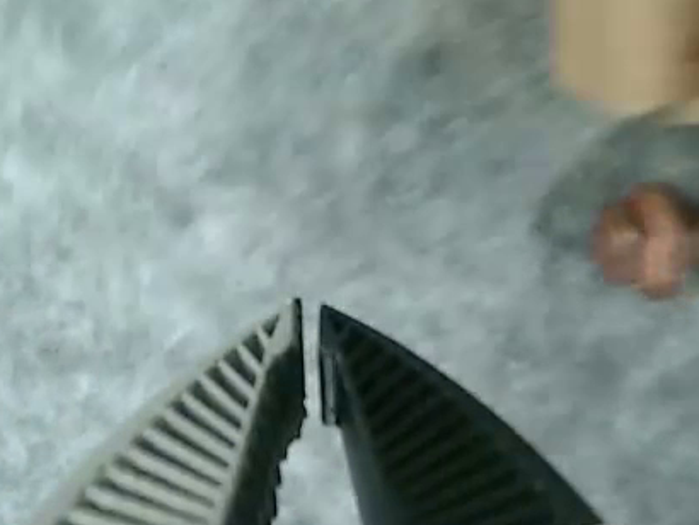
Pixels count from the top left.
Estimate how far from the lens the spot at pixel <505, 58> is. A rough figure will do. around 5 in
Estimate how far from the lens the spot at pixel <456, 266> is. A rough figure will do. around 5 in
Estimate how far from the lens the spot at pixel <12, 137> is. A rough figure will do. around 5 in
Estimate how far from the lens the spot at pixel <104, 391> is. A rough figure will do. around 6 in
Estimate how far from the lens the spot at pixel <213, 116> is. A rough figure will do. around 5 in
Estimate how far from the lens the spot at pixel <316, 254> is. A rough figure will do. around 5 in
